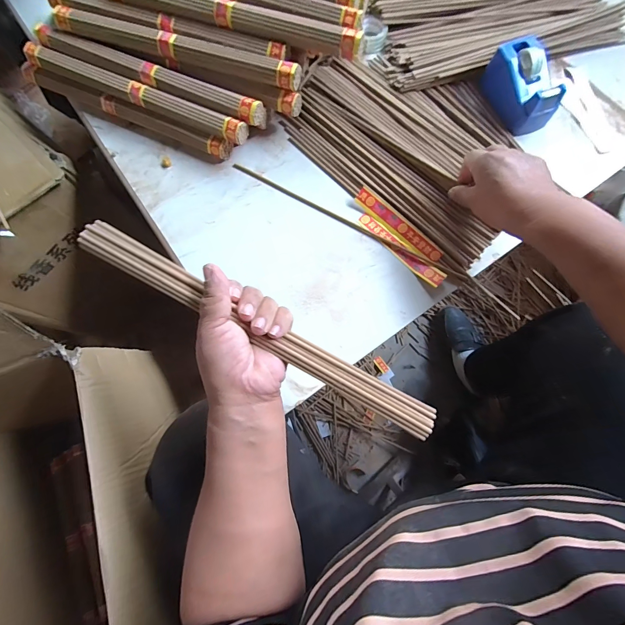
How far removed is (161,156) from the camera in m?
0.432

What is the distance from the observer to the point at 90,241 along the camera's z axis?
0.268 metres

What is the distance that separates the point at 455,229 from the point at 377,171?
4.73 inches

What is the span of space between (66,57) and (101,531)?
57.2 centimetres

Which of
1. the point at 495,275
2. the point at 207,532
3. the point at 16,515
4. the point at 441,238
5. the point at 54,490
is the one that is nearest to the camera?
the point at 207,532

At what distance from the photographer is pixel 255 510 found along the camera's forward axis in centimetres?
25.3

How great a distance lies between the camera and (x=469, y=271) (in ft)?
1.253

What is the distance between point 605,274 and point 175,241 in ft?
1.393

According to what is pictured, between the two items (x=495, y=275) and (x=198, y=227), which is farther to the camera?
(x=495, y=275)

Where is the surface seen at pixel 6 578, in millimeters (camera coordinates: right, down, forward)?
(-486, 421, 525)

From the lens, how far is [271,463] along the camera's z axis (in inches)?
10.42

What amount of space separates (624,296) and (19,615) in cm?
89.6

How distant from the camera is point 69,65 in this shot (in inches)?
16.90

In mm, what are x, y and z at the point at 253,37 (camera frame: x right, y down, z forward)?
(-68, -319, 384)

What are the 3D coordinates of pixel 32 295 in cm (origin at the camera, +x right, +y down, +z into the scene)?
(-49.3, -3.0, 58.3)

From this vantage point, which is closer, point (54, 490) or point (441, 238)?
point (441, 238)

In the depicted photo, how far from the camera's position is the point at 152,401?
44.8cm

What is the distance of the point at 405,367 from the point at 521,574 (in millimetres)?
613

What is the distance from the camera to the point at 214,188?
1.391 ft

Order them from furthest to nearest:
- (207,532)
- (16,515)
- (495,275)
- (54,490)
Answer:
(495,275)
(54,490)
(16,515)
(207,532)

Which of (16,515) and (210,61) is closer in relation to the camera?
(210,61)

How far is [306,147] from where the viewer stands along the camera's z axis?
1.422 feet

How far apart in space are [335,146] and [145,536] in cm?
51.8
